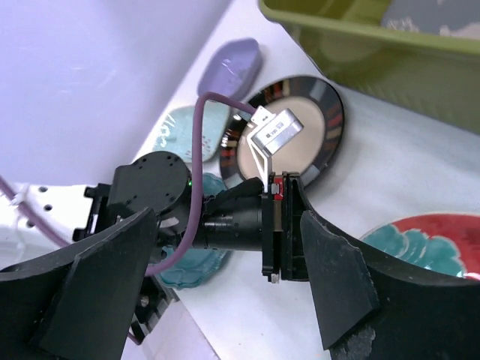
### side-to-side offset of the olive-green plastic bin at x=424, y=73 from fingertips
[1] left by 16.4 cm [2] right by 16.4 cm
[2] right by 16.4 cm

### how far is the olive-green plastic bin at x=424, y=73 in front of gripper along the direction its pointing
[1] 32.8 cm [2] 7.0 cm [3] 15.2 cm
[3] 15.2 cm

